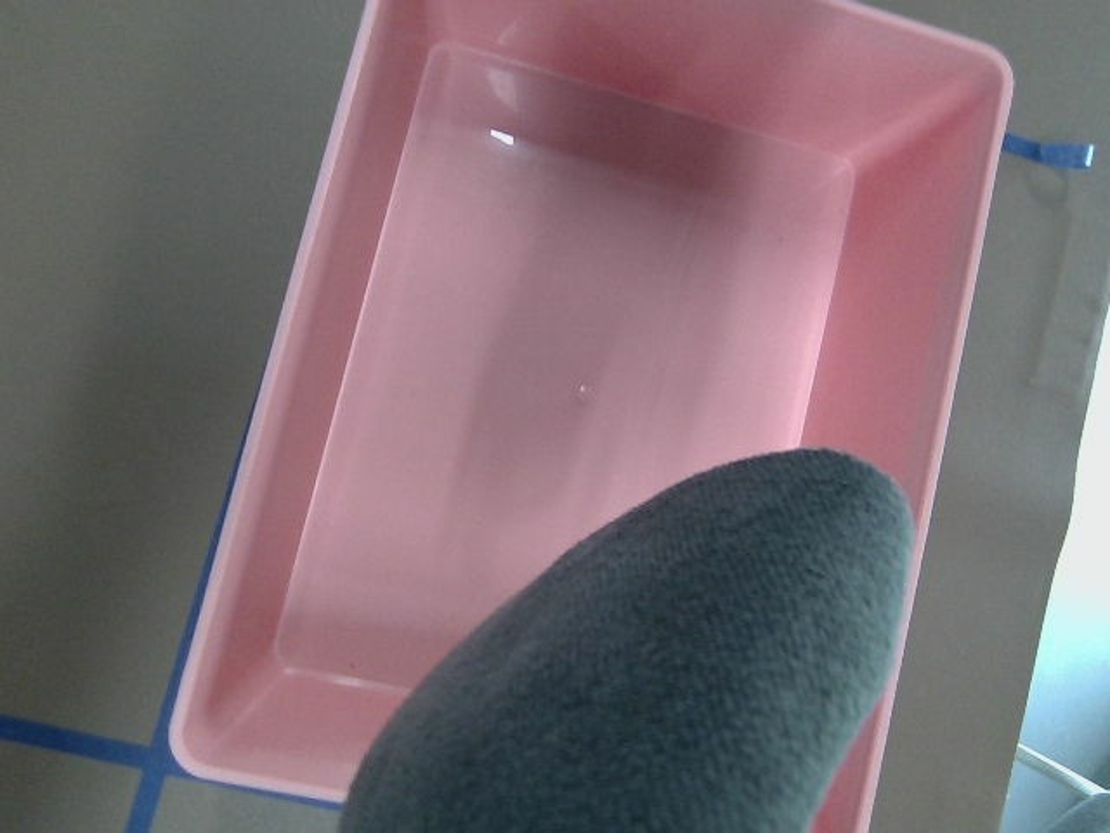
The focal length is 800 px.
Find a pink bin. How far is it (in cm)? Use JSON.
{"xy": [626, 247], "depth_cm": 39.4}
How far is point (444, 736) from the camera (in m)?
0.132
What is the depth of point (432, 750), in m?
0.131
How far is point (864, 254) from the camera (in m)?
0.388
